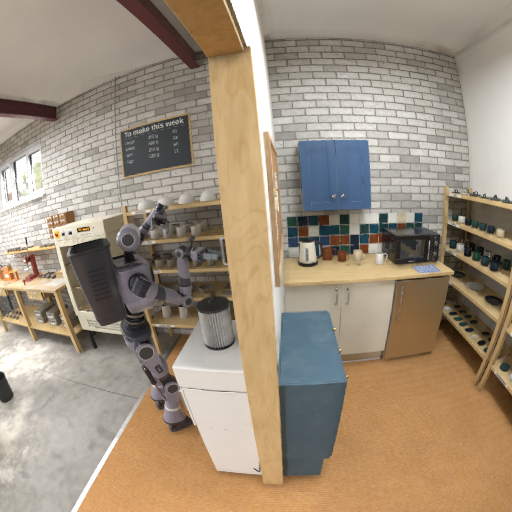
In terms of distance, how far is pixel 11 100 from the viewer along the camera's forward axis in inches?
59.24

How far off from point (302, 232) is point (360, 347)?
46.89 inches

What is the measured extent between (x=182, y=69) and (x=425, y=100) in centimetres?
244.8

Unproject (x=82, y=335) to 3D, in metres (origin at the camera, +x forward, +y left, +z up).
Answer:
(2.878, 2.401, -1.100)

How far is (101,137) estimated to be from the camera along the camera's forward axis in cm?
231.0

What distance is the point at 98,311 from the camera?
118.3 centimetres

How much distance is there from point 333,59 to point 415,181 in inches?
55.92

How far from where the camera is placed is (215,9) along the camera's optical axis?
332 mm

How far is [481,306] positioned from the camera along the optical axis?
1.535 metres

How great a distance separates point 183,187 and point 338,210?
1.508 meters

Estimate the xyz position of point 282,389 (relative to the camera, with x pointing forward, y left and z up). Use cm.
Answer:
(91.9, -10.5, -52.8)

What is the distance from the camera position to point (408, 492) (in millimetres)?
863

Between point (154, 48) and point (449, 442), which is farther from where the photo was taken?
point (154, 48)

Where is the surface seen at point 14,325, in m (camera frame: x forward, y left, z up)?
(3.008, 4.287, -1.234)

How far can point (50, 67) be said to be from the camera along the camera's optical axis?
135.7 cm

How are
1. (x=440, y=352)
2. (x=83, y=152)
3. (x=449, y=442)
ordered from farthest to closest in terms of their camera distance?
(x=83, y=152) → (x=440, y=352) → (x=449, y=442)

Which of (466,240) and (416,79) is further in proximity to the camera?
(466,240)

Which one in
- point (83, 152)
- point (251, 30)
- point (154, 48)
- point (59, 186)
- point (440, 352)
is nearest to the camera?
point (251, 30)

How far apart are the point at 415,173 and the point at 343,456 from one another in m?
2.476

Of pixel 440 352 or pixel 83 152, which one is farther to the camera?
pixel 83 152

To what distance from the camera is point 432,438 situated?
3.855 feet

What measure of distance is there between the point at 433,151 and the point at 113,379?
393.5cm

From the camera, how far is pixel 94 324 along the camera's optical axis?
243.4cm
